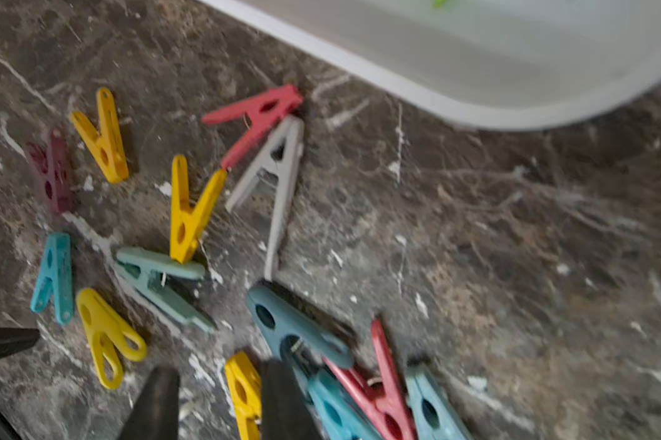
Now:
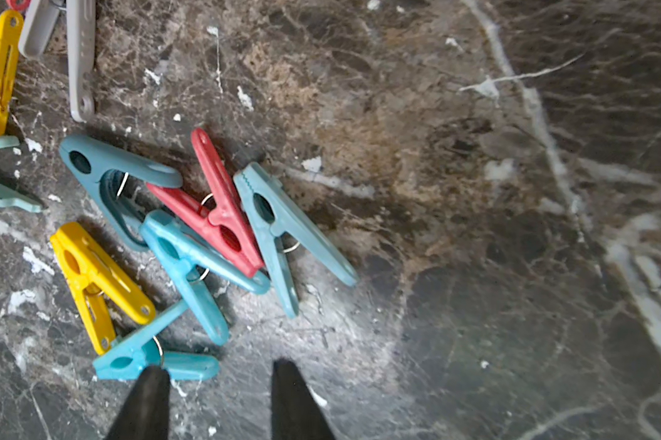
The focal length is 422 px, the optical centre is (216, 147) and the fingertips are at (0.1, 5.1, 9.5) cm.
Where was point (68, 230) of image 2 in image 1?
[240, 362]
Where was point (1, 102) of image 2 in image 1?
[198, 236]
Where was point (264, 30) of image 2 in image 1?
[451, 255]
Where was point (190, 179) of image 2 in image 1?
[356, 353]
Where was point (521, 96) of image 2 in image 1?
out of view
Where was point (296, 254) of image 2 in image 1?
out of view
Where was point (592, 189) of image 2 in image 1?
out of view
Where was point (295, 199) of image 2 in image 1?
[456, 407]
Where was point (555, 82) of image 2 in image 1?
out of view
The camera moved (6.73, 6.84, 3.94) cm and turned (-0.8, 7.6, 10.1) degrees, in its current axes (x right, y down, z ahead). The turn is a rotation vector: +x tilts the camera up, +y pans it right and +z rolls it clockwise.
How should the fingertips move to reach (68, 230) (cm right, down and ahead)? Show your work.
Match in image 1: (240, 362)
Lens distortion: small
With the camera's turn undone = (240, 362) rotated by (0.8, -7.6, -10.1) degrees = (221, 351)
Shift in x = 221 - 68 = 153 px
Pixels from centre = 221 - 216 = 5 px
Depth = (focal length × move right - pixels from centre × move ahead) / shift = (422 × 6.73 - 5 × 3.94) / 153 = (2840.06 - 19.7) / 153 = 2820.36 / 153 = 18.4 cm
Right of the camera ≈ -6.5 cm
Down from the camera ≈ 3.4 cm
Offset = (right, down, depth) - fingertips = (-6.5, 3.4, 18.4) - (0.1, 5.1, 9.5) = (-6.6, -1.7, 8.9) cm
Would the fingertips close on that exact spot? no
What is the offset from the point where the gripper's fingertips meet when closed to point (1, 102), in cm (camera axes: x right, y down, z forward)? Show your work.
Match in image 1: (198, 236)
Lens distortion: small
With the camera's turn undone = (198, 236) rotated by (0.8, -7.6, -10.1) degrees = (157, 238)
Shift in x = 157 - 1 = 156 px
Pixels from centre = 157 - 216 = -59 px
Depth = (focal length × move right - pixels from centre × move ahead) / shift = (422 × 6.73 - (-59) × 3.94) / 156 = (2840.06 - (-232.46)) / 156 = 3072.52 / 156 = 19.7 cm
Right of the camera = (x - centre x) × depth / focal length = (1 - 216) × 19.7 / 422 = -10.0 cm
Down from the camera = (y - centre y) × depth / focal length = (102 - 147) × 19.7 / 422 = -2.1 cm
Offset = (right, down, depth) - fingertips = (-10.0, -2.1, 19.7) - (0.1, 5.1, 9.5) = (-10.1, -7.2, 10.2) cm
Would the fingertips close on that exact spot? no
